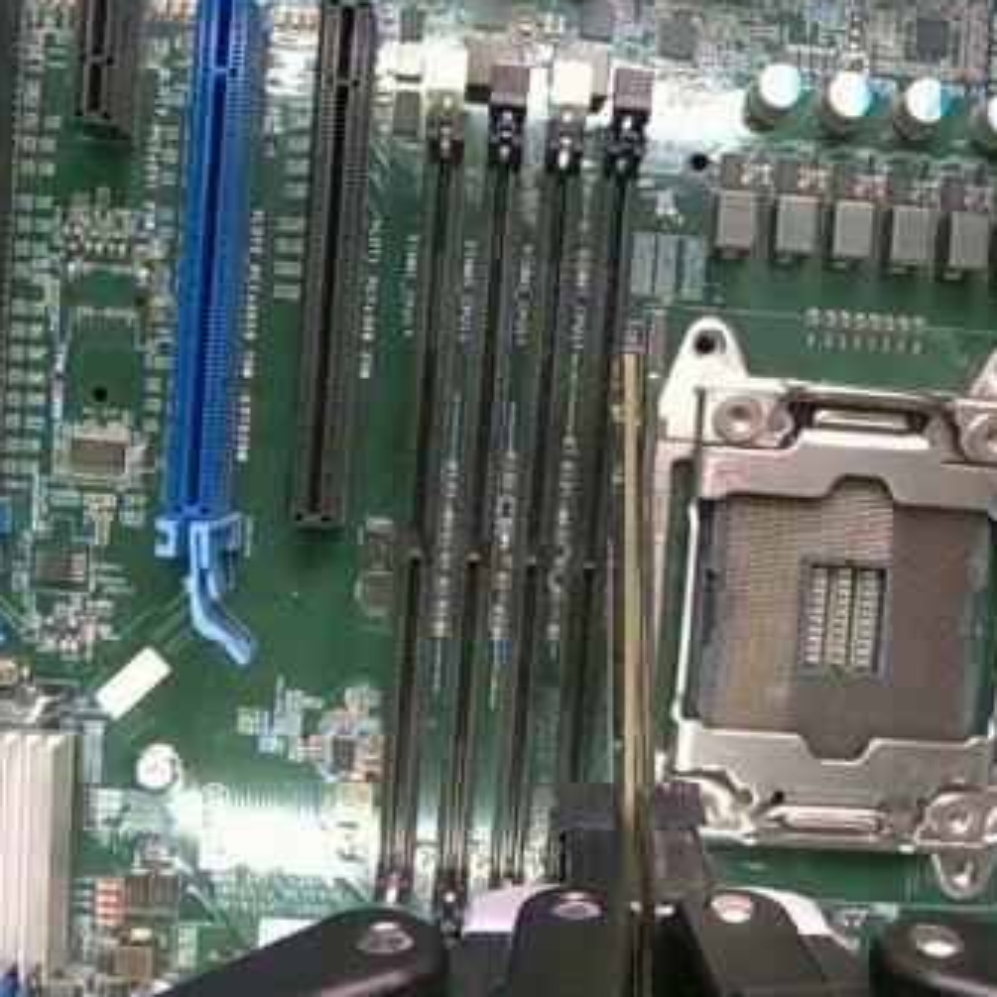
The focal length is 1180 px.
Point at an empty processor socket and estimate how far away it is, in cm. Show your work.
Position in the image: (843, 599)
Edges: (824, 847), (865, 387)
Size in the image = sqrt((865 - 824)^2 + (847 - 387)^2) = 462 px
Real size ≈ 8.3 cm
Distance from the camera = focal length * real size / size in the image = 1180 * 8.3 / 462 = 21.2 cm
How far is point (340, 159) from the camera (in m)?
0.202
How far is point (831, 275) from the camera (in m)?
0.212
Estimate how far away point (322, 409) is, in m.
0.198
